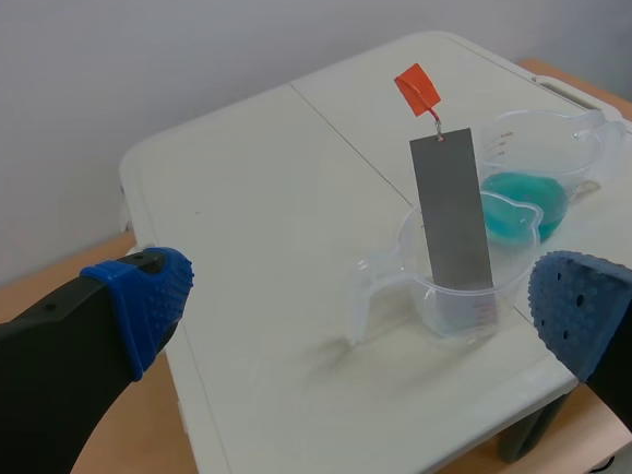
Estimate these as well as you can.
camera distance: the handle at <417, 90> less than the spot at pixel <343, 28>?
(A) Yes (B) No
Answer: A
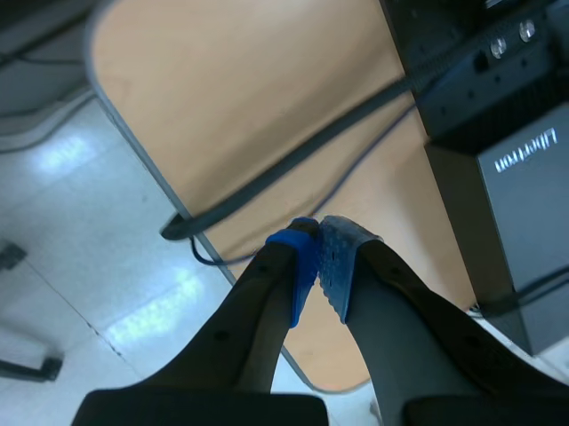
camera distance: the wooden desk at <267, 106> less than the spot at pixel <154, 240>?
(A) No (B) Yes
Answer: B
